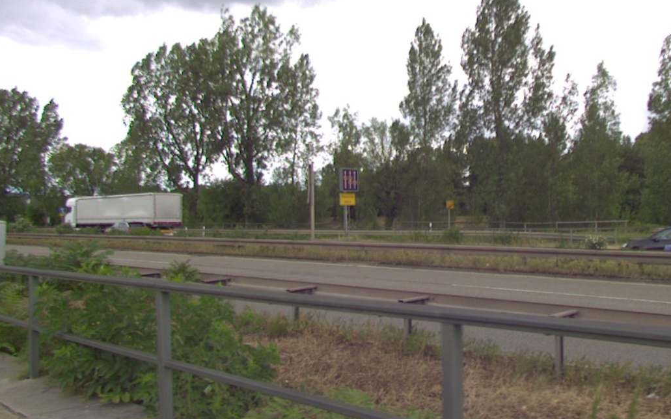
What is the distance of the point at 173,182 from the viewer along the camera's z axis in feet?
265

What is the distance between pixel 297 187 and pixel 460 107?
22.8 m

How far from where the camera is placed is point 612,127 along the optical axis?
4702 centimetres

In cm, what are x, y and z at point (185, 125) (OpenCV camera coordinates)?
(-1521, -835, 6918)

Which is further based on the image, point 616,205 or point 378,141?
point 378,141

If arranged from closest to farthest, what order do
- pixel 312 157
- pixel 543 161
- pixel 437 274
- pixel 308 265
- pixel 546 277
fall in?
pixel 546 277
pixel 437 274
pixel 308 265
pixel 543 161
pixel 312 157

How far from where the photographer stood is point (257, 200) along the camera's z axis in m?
72.3

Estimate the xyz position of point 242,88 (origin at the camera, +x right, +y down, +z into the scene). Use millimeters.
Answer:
(-8799, -11305, 64388)

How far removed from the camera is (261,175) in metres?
71.8

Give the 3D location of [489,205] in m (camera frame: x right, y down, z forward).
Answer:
(14.13, -0.41, 58.55)

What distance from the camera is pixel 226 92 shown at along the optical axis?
64.3 metres

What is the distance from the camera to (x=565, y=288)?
15704 millimetres

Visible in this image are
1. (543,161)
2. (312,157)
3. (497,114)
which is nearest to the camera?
(497,114)

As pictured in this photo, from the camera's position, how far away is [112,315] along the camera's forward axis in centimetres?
1142

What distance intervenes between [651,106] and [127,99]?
5762cm

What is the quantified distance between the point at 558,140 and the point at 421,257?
31532mm

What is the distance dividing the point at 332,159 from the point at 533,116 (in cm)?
2200

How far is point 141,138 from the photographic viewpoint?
78.4 m

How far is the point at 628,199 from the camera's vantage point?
48.8 m

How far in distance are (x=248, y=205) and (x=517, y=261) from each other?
53.7 metres

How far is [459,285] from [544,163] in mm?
40753

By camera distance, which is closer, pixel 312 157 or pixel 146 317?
pixel 146 317
